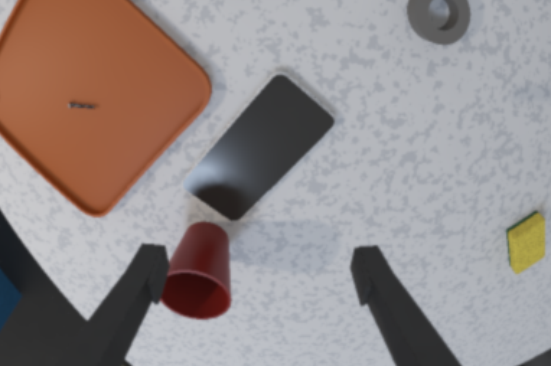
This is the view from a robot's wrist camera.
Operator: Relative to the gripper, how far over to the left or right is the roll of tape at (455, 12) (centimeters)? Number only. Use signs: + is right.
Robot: 17.8
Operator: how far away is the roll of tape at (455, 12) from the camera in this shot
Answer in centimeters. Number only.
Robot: 26.0
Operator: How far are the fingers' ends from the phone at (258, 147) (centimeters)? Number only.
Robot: 19.8
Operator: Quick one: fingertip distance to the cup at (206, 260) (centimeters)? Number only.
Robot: 19.2
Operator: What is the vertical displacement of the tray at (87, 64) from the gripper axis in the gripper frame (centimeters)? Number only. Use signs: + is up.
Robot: 4.9
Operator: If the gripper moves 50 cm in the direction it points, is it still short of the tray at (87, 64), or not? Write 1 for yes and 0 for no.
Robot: 0
